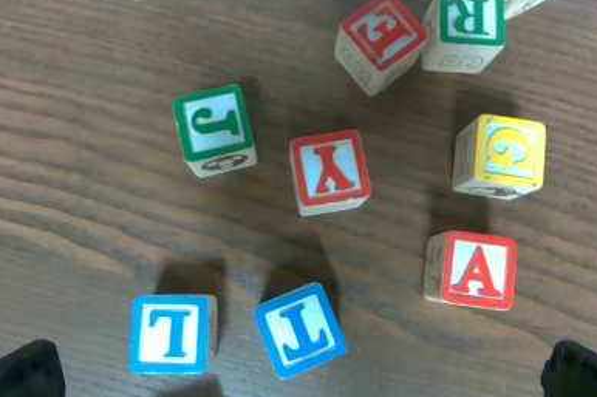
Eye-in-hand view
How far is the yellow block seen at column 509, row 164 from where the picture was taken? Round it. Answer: 0.22 metres from the camera.
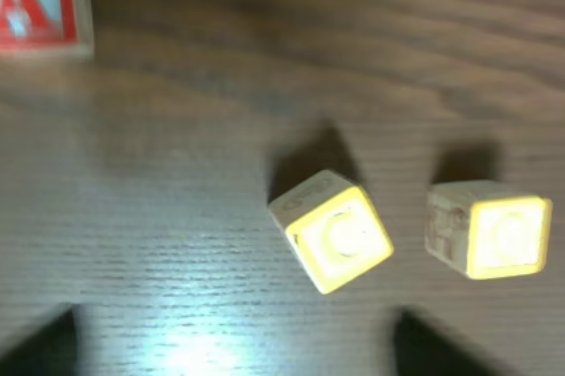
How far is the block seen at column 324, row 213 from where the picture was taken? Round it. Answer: 0.15 metres from the camera.
